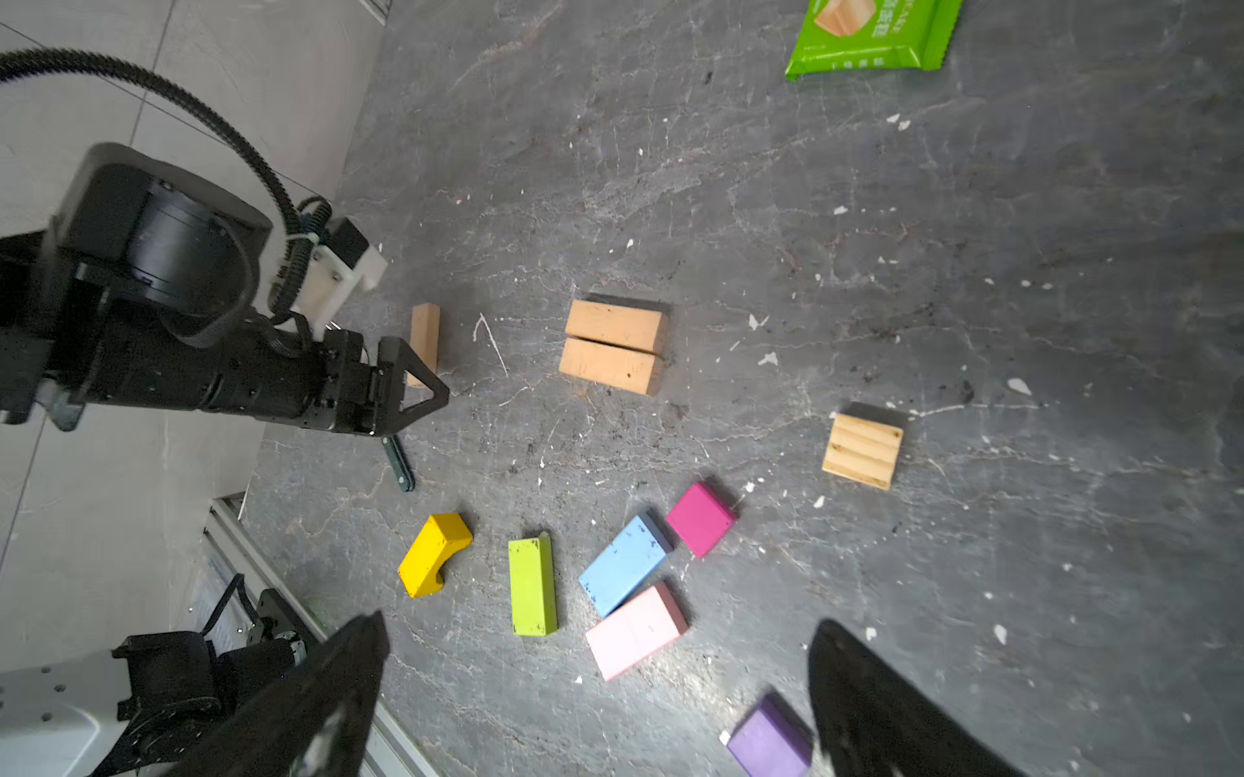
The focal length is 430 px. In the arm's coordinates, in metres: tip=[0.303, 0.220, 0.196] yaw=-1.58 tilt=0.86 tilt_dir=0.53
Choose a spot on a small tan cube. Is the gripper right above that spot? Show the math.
Small tan cube: pixel (862, 454)
Where the gripper would land: (755, 552)
Offset right in the picture: about 0.059 m
Offset up in the picture: about 0.048 m
Picture right, in the arm's axes = (cos(yaw), sin(yaw)) = (cos(-1.58), sin(-1.58)) = (-0.009, -1.000)
Picture up, in the arm's axes = (-sin(yaw), cos(yaw)) = (1.000, -0.009)
Move = offset right * picture right + offset up * picture up = 0.059 * (-0.009, -1.000) + 0.048 * (1.000, -0.009) = (0.047, -0.059) m
New position = tip + move = (0.303, 0.220) + (0.047, -0.059) = (0.350, 0.161) m
Length of the move = sqrt(0.047^2 + (-0.059)^2) = 0.075 m
Lined up (within 0.02 m)? 0.075 >= 0.02, so no
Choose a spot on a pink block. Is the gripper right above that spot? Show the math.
Pink block: pixel (645, 624)
Where the gripper would land: (755, 552)
Offset right in the picture: about -0.065 m
Offset up in the picture: about -0.041 m
Picture right, in the arm's axes = (cos(yaw), sin(yaw)) = (cos(-1.58), sin(-1.58)) = (-0.009, -1.000)
Picture up, in the arm's axes = (-sin(yaw), cos(yaw)) = (1.000, -0.009)
Move = offset right * picture right + offset up * picture up = -0.065 * (-0.009, -1.000) + (-0.041) * (1.000, -0.009) = (-0.040, 0.065) m
New position = tip + move = (0.303, 0.220) + (-0.040, 0.065) = (0.263, 0.285) m
Length of the move = sqrt((-0.040)^2 + 0.065^2) = 0.076 m
Lined up (within 0.02 m)? 0.076 >= 0.02, so no
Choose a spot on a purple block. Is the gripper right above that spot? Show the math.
Purple block: pixel (771, 748)
Where the gripper would land: (755, 552)
Offset right in the picture: about 0.003 m
Offset up in the picture: about -0.086 m
Picture right, in the arm's axes = (cos(yaw), sin(yaw)) = (cos(-1.58), sin(-1.58)) = (-0.009, -1.000)
Picture up, in the arm's axes = (-sin(yaw), cos(yaw)) = (1.000, -0.009)
Move = offset right * picture right + offset up * picture up = 0.003 * (-0.009, -1.000) + (-0.086) * (1.000, -0.009) = (-0.086, -0.002) m
New position = tip + move = (0.303, 0.220) + (-0.086, -0.002) = (0.217, 0.218) m
Length of the move = sqrt((-0.086)^2 + (-0.002)^2) = 0.086 m
Lined up (within 0.02 m)? 0.086 >= 0.02, so no
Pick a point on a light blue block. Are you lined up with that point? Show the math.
Light blue block: pixel (637, 551)
Where the gripper would land: (755, 552)
Offset right in the picture: about -0.069 m
Offset up in the picture: about -0.002 m
Picture right, in the arm's axes = (cos(yaw), sin(yaw)) = (cos(-1.58), sin(-1.58)) = (-0.009, -1.000)
Picture up, in the arm's axes = (-sin(yaw), cos(yaw)) = (1.000, -0.009)
Move = offset right * picture right + offset up * picture up = -0.069 * (-0.009, -1.000) + (-0.002) * (1.000, -0.009) = (-0.001, 0.069) m
New position = tip + move = (0.303, 0.220) + (-0.001, 0.069) = (0.302, 0.289) m
Length of the move = sqrt((-0.001)^2 + 0.069^2) = 0.069 m
Lined up (within 0.02 m)? 0.069 >= 0.02, so no
